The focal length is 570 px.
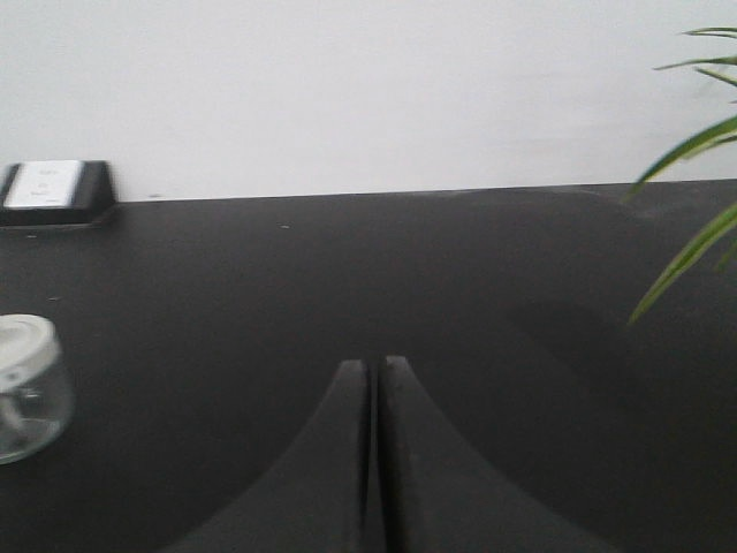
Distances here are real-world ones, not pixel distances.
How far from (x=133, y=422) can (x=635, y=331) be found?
0.43 m

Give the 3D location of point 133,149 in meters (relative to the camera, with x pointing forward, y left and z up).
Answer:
(0.869, 0.356, 0.163)

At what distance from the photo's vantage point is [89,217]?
821mm

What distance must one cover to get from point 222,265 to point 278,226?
12.3 cm

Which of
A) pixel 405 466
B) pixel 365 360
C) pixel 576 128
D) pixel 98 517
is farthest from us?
pixel 576 128

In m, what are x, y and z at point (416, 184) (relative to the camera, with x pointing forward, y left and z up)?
(0.886, -0.075, 0.112)

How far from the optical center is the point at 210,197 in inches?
35.37

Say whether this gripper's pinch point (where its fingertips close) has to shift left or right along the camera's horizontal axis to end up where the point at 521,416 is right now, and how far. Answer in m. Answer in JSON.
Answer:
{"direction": "right", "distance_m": 0.113}

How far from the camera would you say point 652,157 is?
2.878ft

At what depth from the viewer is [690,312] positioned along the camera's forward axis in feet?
1.79

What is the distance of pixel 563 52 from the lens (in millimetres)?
804

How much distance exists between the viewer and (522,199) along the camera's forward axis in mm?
833

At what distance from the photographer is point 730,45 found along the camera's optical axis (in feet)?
2.68

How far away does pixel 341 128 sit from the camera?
0.85 meters

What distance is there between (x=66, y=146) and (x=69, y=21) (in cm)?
18.2

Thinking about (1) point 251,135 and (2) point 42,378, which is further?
(1) point 251,135

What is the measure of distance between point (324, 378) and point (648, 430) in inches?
9.70

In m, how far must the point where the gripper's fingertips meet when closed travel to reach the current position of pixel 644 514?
0.30

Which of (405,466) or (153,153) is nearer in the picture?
(405,466)

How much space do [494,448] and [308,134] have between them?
1.914 feet

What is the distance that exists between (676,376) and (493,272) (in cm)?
22.1

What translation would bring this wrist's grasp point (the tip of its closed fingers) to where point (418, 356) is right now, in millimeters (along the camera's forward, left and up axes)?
(379, -44, -57)

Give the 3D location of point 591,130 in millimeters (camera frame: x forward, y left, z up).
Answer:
(856, -332, 188)

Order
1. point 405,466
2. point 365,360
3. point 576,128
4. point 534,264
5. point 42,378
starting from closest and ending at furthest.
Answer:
1. point 405,466
2. point 42,378
3. point 365,360
4. point 534,264
5. point 576,128

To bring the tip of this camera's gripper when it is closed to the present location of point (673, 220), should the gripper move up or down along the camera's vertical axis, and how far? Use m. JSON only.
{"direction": "up", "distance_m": 0.077}

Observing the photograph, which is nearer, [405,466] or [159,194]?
[405,466]

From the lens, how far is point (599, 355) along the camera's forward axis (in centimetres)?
49.0
